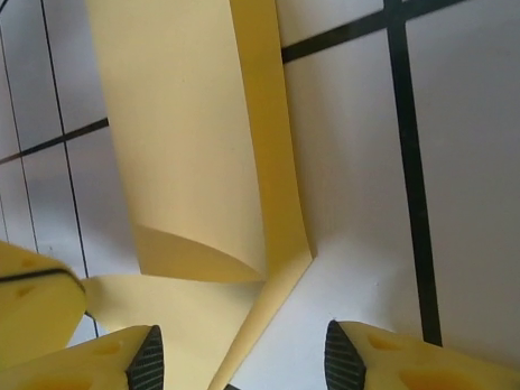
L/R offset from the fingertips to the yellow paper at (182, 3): Left: 0.016 metres
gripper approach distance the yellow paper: 0.056 metres
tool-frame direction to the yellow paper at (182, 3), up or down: Up
